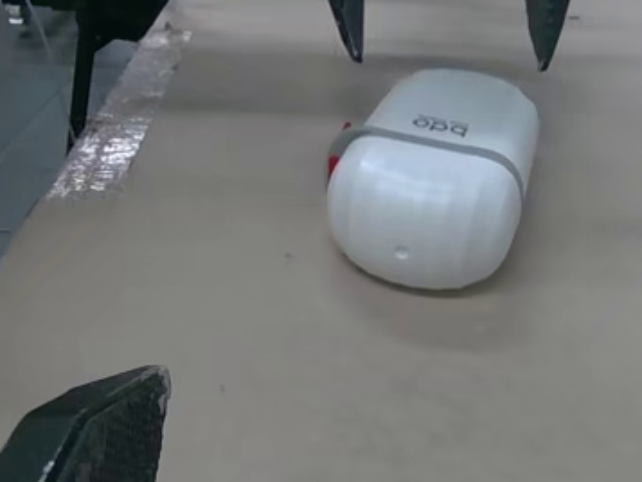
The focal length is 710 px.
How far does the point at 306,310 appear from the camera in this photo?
237 millimetres

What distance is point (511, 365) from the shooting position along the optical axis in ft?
0.71

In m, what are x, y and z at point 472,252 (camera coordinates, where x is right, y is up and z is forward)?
(0.049, -0.004, 0.230)

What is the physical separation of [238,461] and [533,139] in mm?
161

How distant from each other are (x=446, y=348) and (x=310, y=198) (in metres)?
0.10

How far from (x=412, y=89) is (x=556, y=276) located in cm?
9.2

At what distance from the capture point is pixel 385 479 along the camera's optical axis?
0.18m

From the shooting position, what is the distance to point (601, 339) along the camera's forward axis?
0.743 ft

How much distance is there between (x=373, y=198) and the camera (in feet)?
0.77

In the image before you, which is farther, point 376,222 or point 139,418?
point 376,222

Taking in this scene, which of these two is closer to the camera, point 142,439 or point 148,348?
point 142,439

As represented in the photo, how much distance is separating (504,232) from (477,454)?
76mm

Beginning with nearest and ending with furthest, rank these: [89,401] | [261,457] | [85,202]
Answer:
[89,401], [261,457], [85,202]

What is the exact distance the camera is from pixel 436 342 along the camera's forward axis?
225 mm

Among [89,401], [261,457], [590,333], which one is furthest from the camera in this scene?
[590,333]

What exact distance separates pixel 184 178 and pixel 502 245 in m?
0.14

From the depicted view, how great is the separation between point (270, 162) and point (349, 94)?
7.0 centimetres

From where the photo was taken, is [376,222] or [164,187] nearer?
[376,222]

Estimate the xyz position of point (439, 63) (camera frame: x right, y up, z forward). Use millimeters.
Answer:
(63, 93, 382)

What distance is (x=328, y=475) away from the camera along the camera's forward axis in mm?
185

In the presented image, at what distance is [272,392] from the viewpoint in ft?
0.68

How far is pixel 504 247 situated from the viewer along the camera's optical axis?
0.24 m

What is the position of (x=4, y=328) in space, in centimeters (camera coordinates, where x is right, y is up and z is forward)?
(-10.3, -2.9, 23.4)
